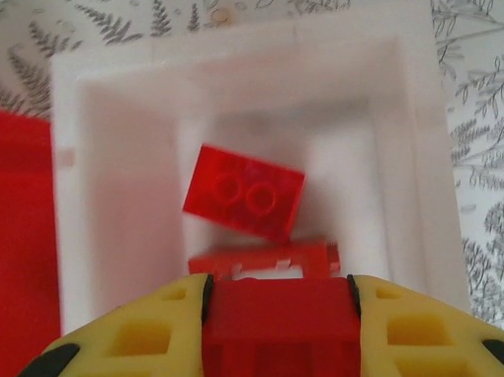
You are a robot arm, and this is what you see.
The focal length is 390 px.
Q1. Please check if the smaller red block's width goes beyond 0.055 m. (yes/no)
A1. no

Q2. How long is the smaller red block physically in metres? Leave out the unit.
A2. 0.05

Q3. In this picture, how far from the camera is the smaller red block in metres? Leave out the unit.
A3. 0.16

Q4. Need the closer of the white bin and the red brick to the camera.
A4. red brick

